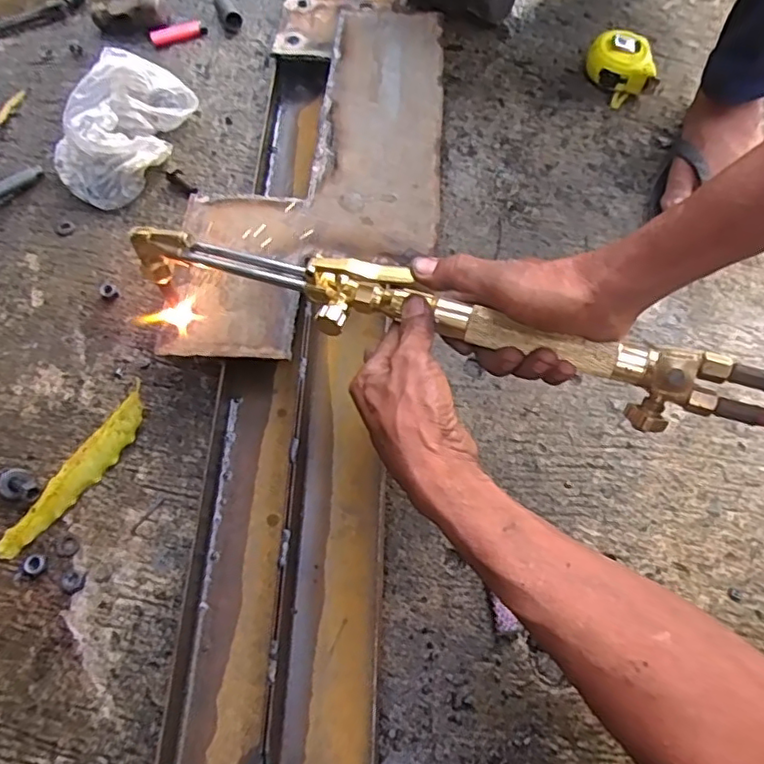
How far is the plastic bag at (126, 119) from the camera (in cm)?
70.1
